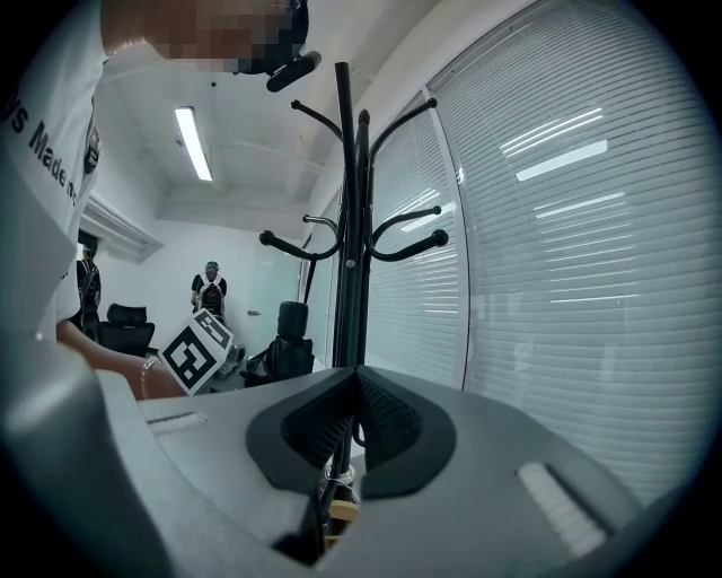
> Need the farther of the surface at (424, 295) and the surface at (510, 292) from the camera.
the surface at (424, 295)
> Which is closer to the camera if you compare the surface at (212, 255) and the surface at (410, 227)?
the surface at (410, 227)
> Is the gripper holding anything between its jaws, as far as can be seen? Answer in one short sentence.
No, nothing can be seen held between its jaws.
> Estimate the distance between the camera and the surface at (318, 307). I need it in centimeters. No need to be exact.
215 centimeters
> What's the camera depth reading for the coat rack located at (350, 203)? I need it in centimeters. No need to be exact.
28 centimeters
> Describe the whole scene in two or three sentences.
A fisheye view shows a white-walled office with a black coat stand in front of windows covered by blinds. A person in a white shirt is close to the camera on the left, near a white block with a black-and-white square marker. Farther back there are dark office chairs and other people wearing dark clothes, under a bright ceiling light.
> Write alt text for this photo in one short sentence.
Fisheye gripper view of a black coat stand beside window blinds in an office with people and chairs.
